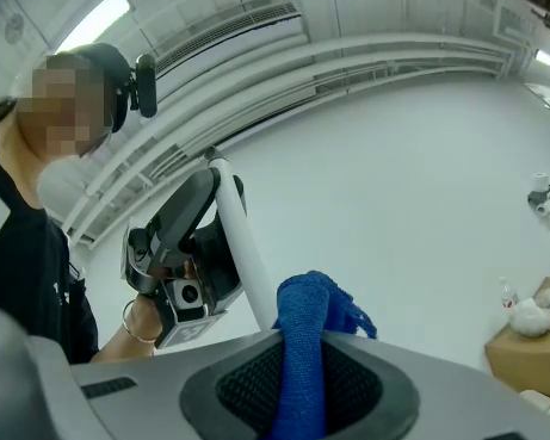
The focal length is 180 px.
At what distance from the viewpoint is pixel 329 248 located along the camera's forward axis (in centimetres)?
81.4

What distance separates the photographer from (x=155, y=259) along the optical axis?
17.5 centimetres

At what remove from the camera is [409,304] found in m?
0.546

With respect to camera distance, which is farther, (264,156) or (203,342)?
(264,156)

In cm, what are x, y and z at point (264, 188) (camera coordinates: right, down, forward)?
(-7.1, -20.2, 118.8)

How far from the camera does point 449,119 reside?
95.5 centimetres

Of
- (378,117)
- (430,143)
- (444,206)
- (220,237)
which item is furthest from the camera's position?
(378,117)

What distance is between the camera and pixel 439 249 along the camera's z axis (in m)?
0.596

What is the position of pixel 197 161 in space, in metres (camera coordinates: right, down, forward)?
(-0.681, -0.514, 1.550)

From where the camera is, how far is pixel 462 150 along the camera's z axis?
2.585ft

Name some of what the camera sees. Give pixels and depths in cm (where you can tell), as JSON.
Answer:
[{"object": "cloth", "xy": [297, 397]}, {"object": "white brush handle", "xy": [241, 253], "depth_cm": 14.7}]

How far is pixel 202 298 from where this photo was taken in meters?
0.179

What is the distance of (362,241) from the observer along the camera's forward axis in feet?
2.523

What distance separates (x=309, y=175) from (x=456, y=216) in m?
0.857

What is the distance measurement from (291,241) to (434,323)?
757mm

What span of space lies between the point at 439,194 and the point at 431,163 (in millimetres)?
242

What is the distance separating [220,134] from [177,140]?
363 mm

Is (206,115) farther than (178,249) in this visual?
Yes
